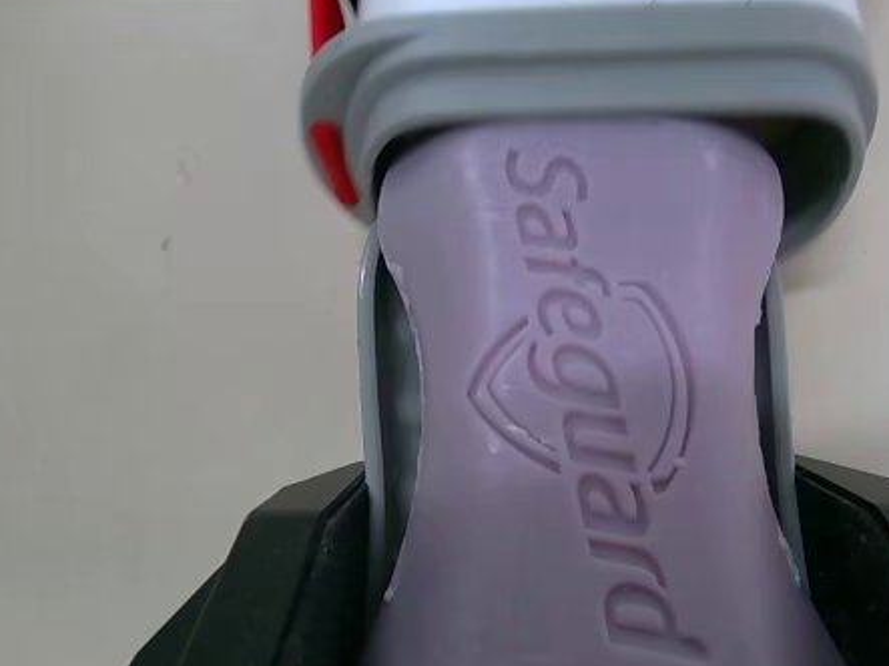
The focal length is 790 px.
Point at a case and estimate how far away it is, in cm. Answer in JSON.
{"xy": [601, 47], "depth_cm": 7.8}
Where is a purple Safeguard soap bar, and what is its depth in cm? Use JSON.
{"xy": [601, 628], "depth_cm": 6.7}
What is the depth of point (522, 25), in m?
0.076
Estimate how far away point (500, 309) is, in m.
0.072
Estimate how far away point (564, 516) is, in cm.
6.9
